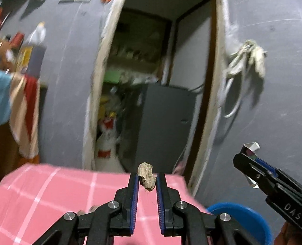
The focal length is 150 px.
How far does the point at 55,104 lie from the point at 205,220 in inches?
26.75

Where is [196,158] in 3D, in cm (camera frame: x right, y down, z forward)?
(31.5, 24.1, 94.7)

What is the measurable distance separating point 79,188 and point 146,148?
2.909ft

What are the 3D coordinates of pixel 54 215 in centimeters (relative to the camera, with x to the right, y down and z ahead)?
(-17.0, 15.5, 17.0)

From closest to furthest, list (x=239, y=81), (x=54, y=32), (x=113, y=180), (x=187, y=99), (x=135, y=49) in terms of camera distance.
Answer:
(x=113, y=180), (x=54, y=32), (x=239, y=81), (x=187, y=99), (x=135, y=49)

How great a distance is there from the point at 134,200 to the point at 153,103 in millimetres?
1040

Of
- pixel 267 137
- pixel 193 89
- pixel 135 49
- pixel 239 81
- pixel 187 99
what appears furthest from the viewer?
pixel 135 49

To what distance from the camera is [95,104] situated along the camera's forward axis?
24.92 inches

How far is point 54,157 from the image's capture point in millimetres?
575

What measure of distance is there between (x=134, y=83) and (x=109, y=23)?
130.0cm

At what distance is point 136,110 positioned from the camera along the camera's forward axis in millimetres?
1203

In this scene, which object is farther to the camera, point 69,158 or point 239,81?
point 239,81

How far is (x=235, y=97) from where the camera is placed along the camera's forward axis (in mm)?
824

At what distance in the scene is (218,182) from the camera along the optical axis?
87.2 cm

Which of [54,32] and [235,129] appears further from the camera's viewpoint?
[235,129]

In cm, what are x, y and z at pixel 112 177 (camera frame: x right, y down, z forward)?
(-10.4, 14.7, 35.8)

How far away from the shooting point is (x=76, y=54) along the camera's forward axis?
53.9 centimetres

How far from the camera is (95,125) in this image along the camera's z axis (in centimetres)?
66.3

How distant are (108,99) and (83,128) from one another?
1.049 meters

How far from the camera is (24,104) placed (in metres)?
0.307

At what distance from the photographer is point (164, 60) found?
1918 millimetres

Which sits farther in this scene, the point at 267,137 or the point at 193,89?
the point at 193,89

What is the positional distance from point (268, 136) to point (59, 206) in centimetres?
90.7
